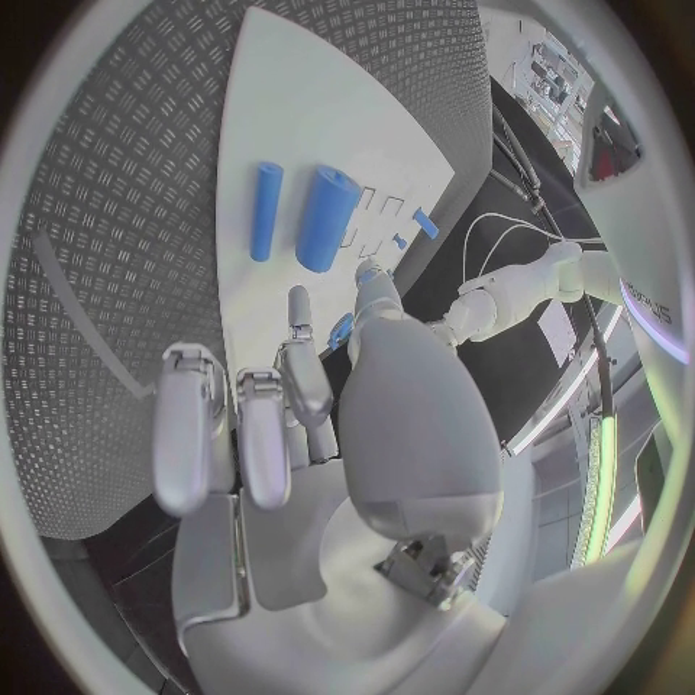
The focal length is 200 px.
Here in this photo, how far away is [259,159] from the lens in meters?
0.084

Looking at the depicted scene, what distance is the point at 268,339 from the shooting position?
227 mm

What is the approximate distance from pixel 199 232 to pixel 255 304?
0.277ft

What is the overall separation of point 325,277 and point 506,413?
128.5cm

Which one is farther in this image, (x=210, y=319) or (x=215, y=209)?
(x=210, y=319)

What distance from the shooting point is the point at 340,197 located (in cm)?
10.9

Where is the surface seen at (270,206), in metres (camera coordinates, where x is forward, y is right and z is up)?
(0.096, -0.040, 0.063)

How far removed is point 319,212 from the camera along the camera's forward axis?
117 millimetres

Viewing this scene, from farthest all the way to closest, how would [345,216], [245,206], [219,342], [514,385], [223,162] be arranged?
[514,385] → [219,342] → [345,216] → [245,206] → [223,162]

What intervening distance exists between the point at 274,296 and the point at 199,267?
0.276 ft

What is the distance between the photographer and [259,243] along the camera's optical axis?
0.361ft

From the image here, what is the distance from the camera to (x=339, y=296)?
0.304 m

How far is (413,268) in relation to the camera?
1.949 ft

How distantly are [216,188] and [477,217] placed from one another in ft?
2.836

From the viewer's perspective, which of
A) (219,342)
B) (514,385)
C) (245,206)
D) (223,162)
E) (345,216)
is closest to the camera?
(223,162)

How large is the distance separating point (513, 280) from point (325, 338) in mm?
445

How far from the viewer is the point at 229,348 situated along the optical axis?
0.179m

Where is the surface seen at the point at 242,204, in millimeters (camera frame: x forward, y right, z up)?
(97, -58, 68)

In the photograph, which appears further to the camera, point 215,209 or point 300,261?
point 300,261

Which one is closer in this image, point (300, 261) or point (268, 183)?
point (268, 183)

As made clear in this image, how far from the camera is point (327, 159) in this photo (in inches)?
4.52

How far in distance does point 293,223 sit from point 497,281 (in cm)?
45.2

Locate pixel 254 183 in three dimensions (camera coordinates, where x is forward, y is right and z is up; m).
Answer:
(0.092, -0.050, 0.076)
